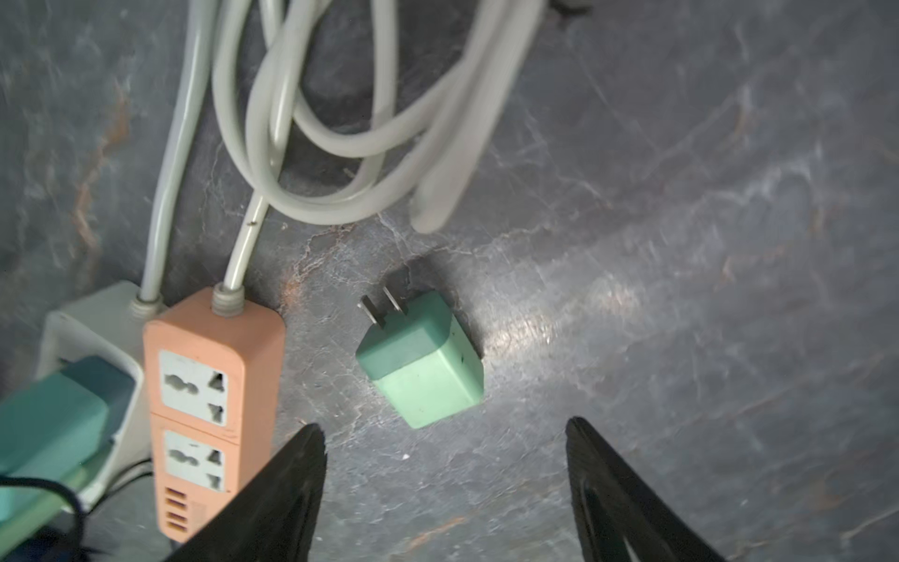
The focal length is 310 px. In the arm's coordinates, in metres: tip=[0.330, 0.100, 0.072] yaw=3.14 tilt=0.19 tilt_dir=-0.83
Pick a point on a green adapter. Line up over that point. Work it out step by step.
Green adapter: pixel (416, 356)
Where the gripper would land: (456, 372)
Gap right in the image ≈ -0.017 m
Gap up in the image ≈ 0.006 m
Image right, in the arm's axes = (cos(yaw), sin(yaw)) = (cos(3.14), sin(3.14)) = (-1.000, 0.002)
Image up, in the arm's axes = (-sin(yaw), cos(yaw)) = (-0.002, -1.000)
Move = gap right * image right + gap up * image up = -0.017 * (-1.000, 0.002) + 0.006 * (-0.002, -1.000) = (0.017, -0.006) m
New position = tip + move = (0.330, 0.100) + (0.017, -0.006) = (0.347, 0.094) m
Length of the move = sqrt(0.017^2 + (-0.006)^2) = 0.018 m
Lined up before moving (within 0.02 m)? 0.018 < 0.02, so yes
